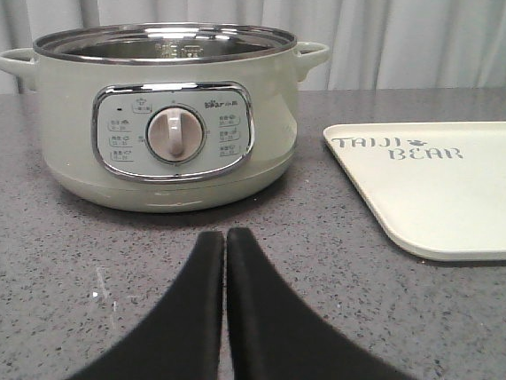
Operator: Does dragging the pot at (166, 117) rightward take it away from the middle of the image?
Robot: No.
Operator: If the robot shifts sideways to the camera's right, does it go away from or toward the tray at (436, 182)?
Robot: Toward.
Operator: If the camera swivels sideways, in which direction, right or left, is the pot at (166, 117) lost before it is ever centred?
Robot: Right.
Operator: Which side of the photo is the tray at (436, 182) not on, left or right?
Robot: Left.
